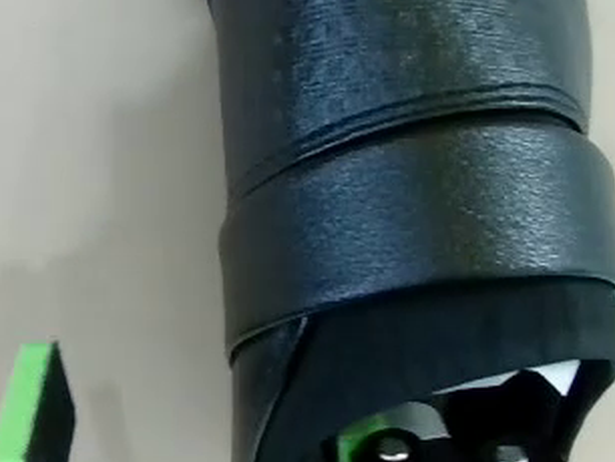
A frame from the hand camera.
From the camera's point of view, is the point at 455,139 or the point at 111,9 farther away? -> the point at 111,9
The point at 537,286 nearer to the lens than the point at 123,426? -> yep
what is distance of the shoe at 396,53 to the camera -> roughly 10.8 cm
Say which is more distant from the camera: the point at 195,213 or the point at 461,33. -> the point at 195,213
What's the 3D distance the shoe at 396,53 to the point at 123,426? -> roughly 14.7 cm
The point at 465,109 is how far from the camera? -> roughly 10.6 cm
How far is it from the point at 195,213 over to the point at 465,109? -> roughly 9.6 cm
